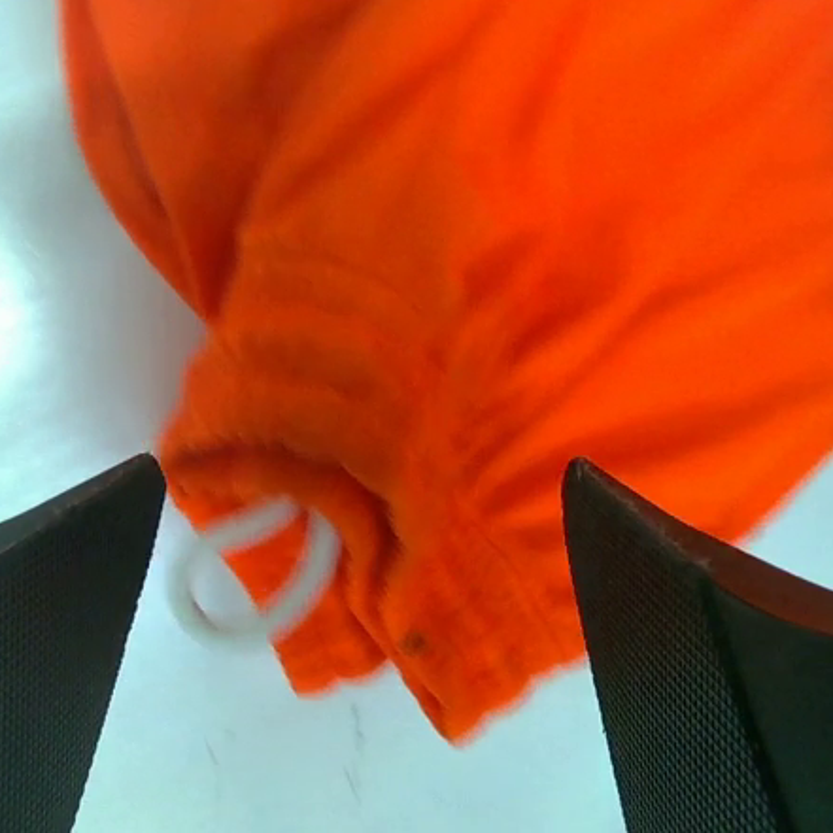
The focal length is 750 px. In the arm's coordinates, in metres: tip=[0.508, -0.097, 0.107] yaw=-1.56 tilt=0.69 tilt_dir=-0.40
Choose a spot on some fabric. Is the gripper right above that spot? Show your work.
Fabric: pixel (507, 201)
Going straight down, the gripper lands at: (312, 412)
Offset right in the image ≈ 0.066 m
Offset up in the image ≈ 0.051 m
Image right, in the arm's axes = (cos(yaw), sin(yaw)) = (cos(-1.56), sin(-1.56)) = (0.011, -1.000)
Image up, in the arm's axes = (-sin(yaw), cos(yaw)) = (1.000, 0.011)
Move = offset right × image right + offset up × image up = 0.066 × (0.011, -1.000) + 0.051 × (1.000, 0.011) = (0.052, -0.065) m
New position = tip + move = (0.508, -0.097) + (0.052, -0.065) = (0.560, -0.162) m
Length of the move = √(0.052² + (-0.065)²) = 0.083 m
Lined up (within 0.02 m)? 0.083 ≥ 0.02, so no
